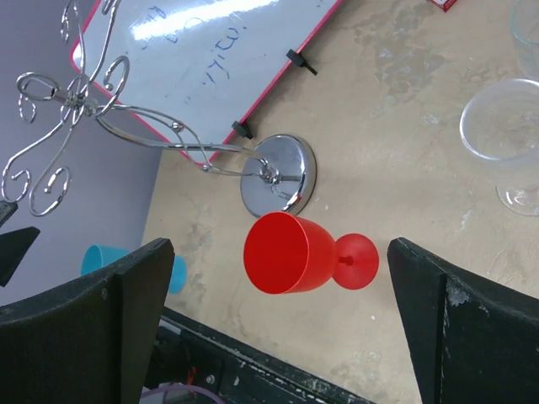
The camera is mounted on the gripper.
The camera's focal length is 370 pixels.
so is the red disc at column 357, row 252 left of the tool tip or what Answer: No.
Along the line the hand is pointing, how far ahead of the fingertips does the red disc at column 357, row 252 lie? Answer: 7 in.
